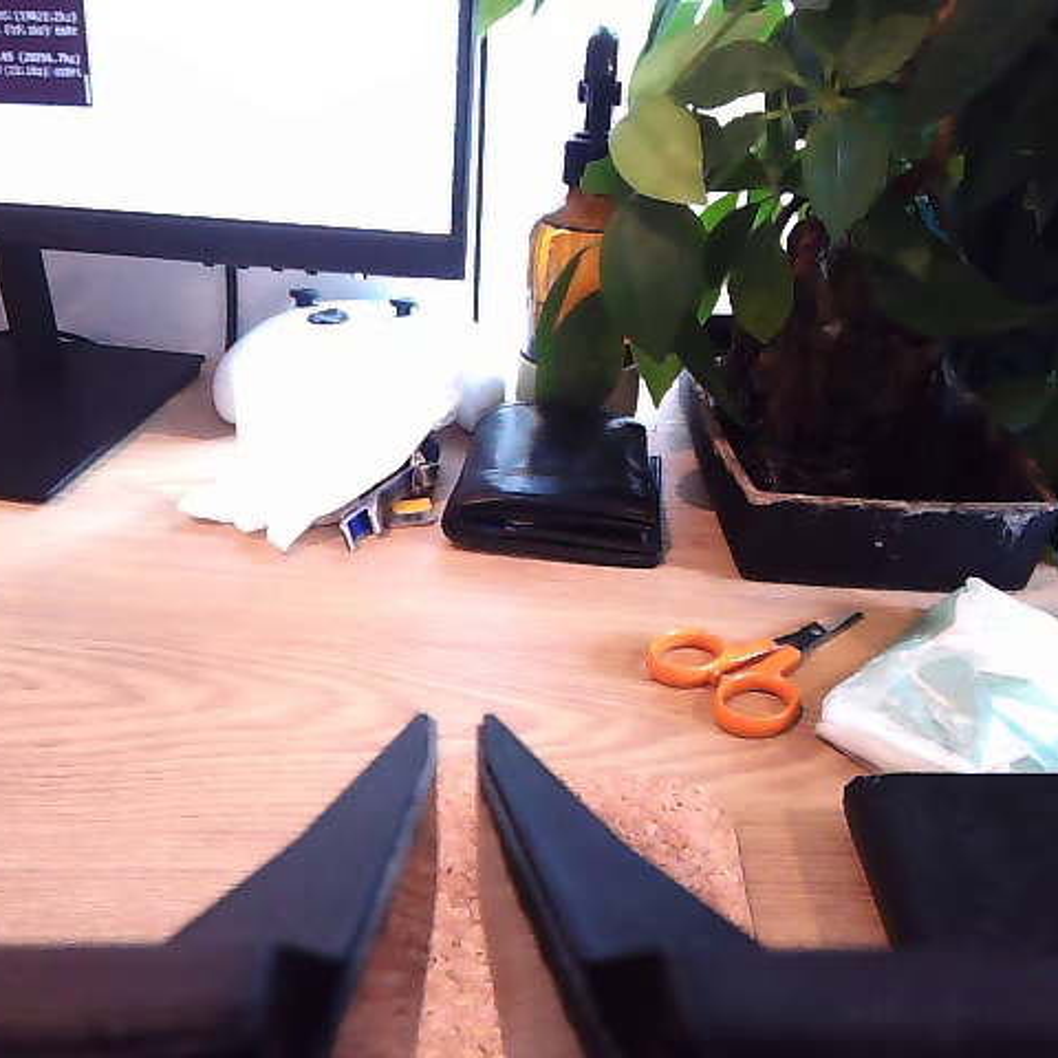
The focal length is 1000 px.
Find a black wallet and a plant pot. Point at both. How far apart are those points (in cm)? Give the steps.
Black wallet: pixel (558, 481), depth ≈ 43.9 cm
Plant pot: pixel (869, 519), depth ≈ 39.3 cm
Offset in the image plane ≈ 11.7 cm
Depth offset = 43.9 - 39.3 = 4.6 cm
Total distance = √(offset in the image plane² + depth offset²) = √(11.7² + 4.6²) = 12.6 cm
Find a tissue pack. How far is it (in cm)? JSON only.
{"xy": [968, 682], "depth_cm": 31.8}
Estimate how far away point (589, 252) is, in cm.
46.6
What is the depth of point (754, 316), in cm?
39.5
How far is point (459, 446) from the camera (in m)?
0.521
